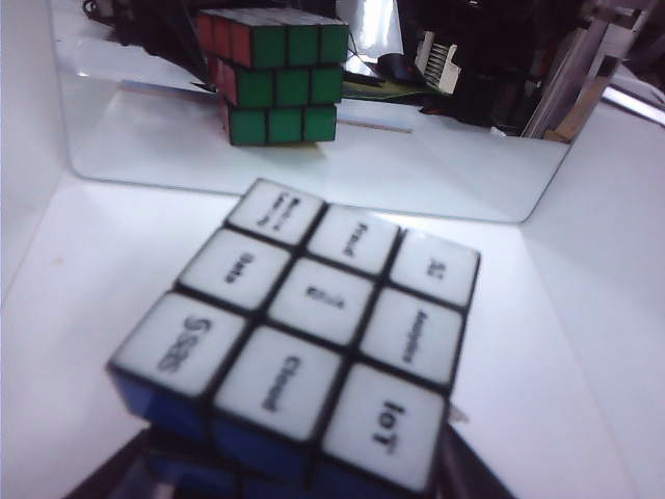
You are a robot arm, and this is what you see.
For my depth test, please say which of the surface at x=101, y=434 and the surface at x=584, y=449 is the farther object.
surface at x=584, y=449

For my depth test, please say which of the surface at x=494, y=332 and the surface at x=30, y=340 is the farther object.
surface at x=494, y=332

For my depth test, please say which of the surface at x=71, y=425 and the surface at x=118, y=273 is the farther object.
surface at x=118, y=273

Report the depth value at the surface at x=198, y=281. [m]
0.089

